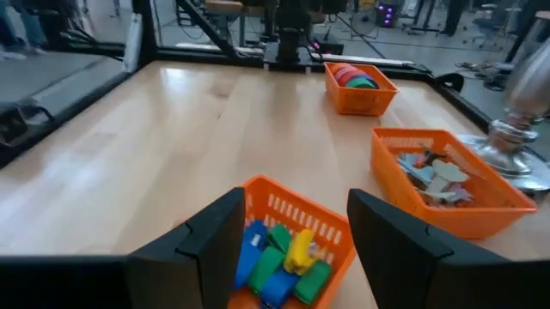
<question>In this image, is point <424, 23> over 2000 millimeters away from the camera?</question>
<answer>yep</answer>
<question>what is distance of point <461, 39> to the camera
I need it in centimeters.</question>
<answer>435.2 centimeters</answer>
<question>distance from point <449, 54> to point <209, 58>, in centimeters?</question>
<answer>415.9 centimeters</answer>
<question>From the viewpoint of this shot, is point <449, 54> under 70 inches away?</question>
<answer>nope</answer>
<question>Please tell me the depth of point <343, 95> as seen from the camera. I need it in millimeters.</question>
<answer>491 millimeters</answer>
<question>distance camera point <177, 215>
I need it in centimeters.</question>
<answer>29.2 centimeters</answer>
